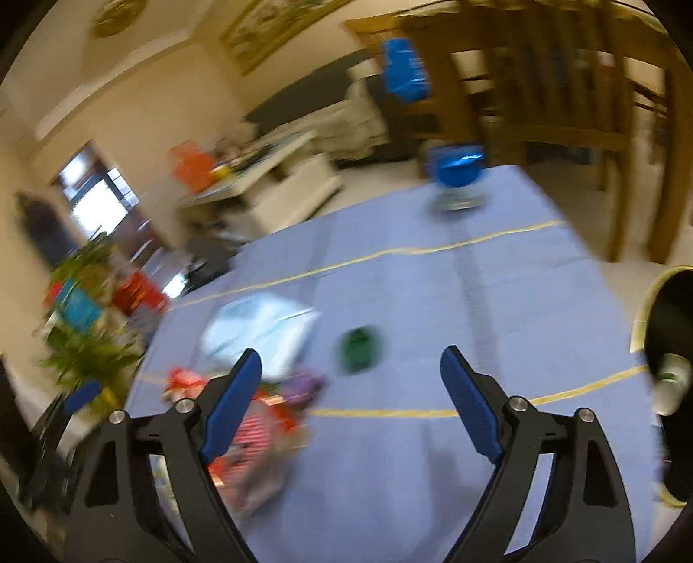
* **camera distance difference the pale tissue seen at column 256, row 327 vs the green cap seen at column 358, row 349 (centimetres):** 3.3
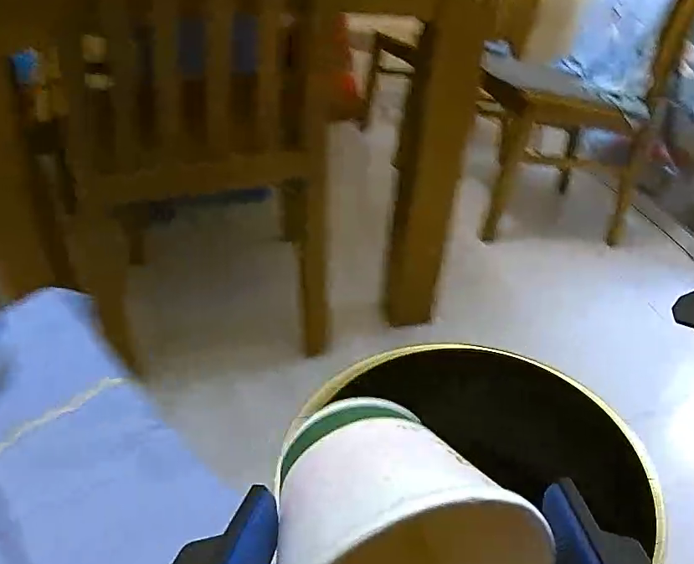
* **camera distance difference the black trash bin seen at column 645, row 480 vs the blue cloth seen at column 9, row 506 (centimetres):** 6.1
